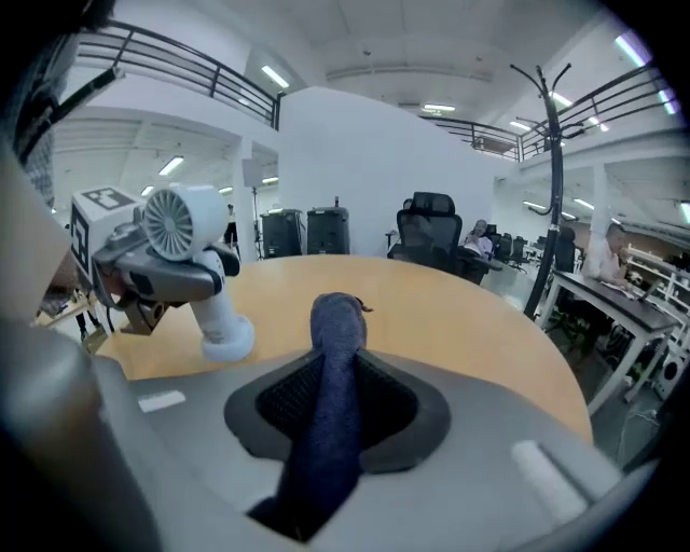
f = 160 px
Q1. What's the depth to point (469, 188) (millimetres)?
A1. 1908 millimetres

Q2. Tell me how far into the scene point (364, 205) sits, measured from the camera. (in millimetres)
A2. 2417 millimetres

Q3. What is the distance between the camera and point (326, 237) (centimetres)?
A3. 212.0 centimetres

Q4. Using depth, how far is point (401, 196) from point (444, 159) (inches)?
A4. 35.3 inches

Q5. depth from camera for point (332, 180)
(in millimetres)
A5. 2433 millimetres

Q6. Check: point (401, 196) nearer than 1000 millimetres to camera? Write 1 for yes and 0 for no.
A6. 0

